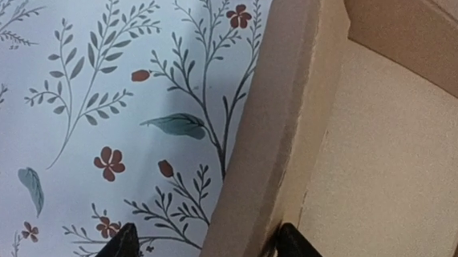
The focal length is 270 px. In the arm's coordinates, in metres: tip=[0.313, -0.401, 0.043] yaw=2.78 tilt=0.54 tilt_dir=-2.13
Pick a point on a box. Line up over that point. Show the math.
Box: pixel (350, 153)
Where the gripper would land: (198, 206)
Offset right in the picture ≈ 0.090 m
Offset up in the picture ≈ 0.025 m
Picture right, in the arm's axes = (cos(yaw), sin(yaw)) = (cos(2.78), sin(2.78)) = (-0.935, 0.354)
Picture up, in the arm's axes = (-sin(yaw), cos(yaw)) = (-0.354, -0.935)
Move = offset right * picture right + offset up * picture up = 0.090 * (-0.935, 0.354) + 0.025 * (-0.354, -0.935) = (-0.093, 0.008) m
Target = tip + move = (0.313, -0.401) + (-0.093, 0.008) = (0.220, -0.393) m
Distance to move = sqrt((-0.093)^2 + 0.008^2) = 0.093 m
Lined up before the move (within 0.02 m)? 0.093 >= 0.02, so no
